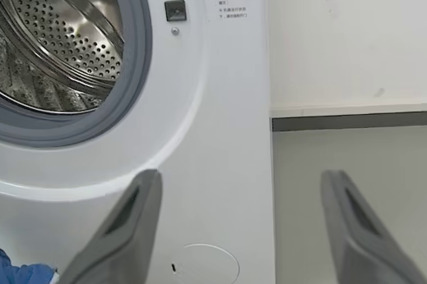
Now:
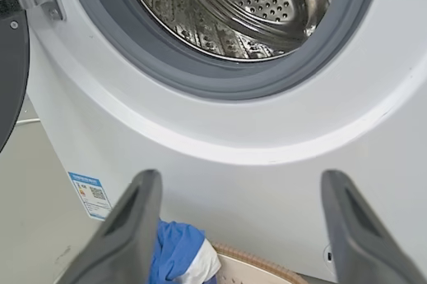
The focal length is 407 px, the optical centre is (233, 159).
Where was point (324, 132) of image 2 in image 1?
[143, 161]
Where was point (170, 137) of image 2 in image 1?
[13, 187]
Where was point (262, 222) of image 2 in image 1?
hidden
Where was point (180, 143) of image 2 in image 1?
[23, 191]
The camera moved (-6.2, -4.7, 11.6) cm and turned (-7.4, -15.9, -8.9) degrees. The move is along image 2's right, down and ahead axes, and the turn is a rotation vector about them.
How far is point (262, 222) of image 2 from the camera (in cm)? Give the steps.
Match in image 1: hidden, so can't triangulate
Depth by eye ~ 56.7 cm
